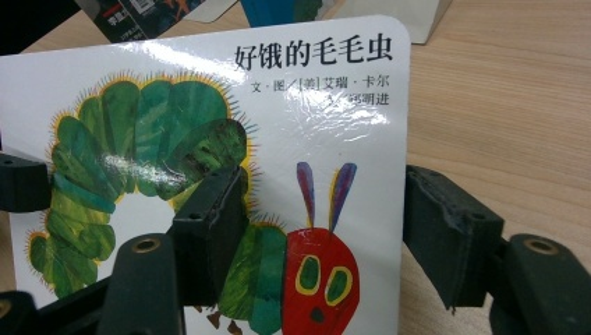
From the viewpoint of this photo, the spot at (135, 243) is 0.06m away.
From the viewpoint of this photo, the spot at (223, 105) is 0.09m away.
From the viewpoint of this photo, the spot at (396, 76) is 0.08m away.
